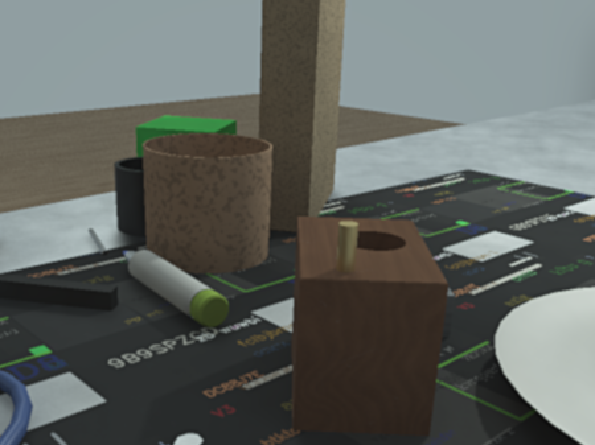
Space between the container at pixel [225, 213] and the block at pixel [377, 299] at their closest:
8.9 cm
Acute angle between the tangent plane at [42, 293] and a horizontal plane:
90 deg
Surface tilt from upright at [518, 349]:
79 deg
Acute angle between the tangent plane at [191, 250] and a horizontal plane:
89 deg
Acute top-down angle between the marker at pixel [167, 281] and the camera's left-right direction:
52 deg
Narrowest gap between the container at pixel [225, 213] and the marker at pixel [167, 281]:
1.2 cm
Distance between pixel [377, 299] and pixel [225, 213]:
16.7 cm
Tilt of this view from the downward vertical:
73 deg
